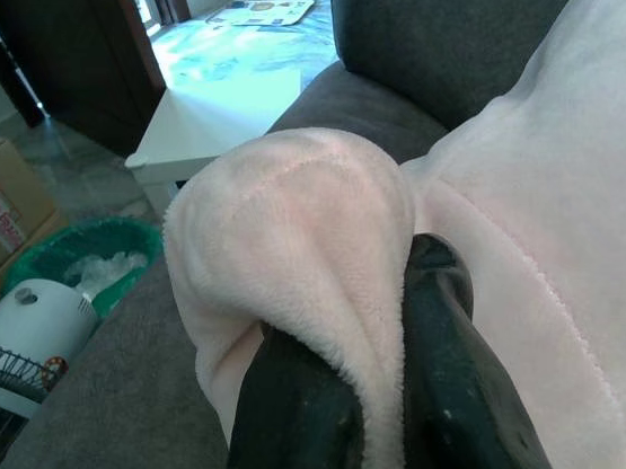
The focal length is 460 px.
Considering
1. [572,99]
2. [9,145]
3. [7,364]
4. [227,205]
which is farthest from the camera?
[9,145]

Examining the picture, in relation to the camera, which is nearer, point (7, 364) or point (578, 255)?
point (578, 255)

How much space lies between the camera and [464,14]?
0.457 meters

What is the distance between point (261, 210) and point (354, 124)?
1.458 feet

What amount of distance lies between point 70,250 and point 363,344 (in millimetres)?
954

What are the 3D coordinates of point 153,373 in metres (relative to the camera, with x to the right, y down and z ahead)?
(-0.098, 0.086, 0.282)

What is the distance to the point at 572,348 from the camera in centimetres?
9.2

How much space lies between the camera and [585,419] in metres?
0.086

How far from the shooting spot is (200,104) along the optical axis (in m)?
0.988

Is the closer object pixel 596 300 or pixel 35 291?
pixel 596 300

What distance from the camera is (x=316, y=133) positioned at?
76 mm

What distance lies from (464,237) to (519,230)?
1.4 cm

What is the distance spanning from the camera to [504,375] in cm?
5.9

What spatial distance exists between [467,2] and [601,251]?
43.3 centimetres

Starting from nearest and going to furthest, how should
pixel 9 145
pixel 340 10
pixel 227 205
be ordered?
1. pixel 227 205
2. pixel 340 10
3. pixel 9 145

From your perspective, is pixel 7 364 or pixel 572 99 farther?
pixel 7 364

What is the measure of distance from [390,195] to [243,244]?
2.7cm

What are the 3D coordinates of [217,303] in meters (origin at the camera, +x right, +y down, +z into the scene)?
(-0.014, 0.010, 0.067)

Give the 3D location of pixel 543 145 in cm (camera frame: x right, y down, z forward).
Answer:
(6.2, -2.4, 12.1)

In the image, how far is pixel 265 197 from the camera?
0.209 ft

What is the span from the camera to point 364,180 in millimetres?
71

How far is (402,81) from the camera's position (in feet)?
1.686
